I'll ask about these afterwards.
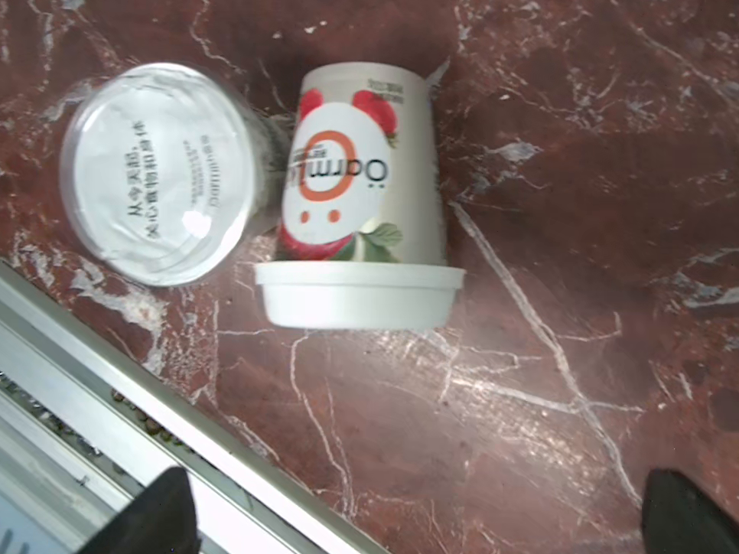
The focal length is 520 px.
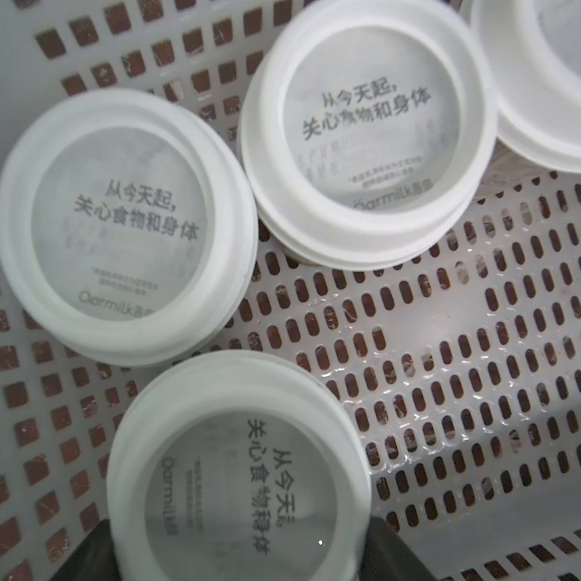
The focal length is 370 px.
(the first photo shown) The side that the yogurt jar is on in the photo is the left.
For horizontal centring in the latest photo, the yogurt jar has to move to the right.
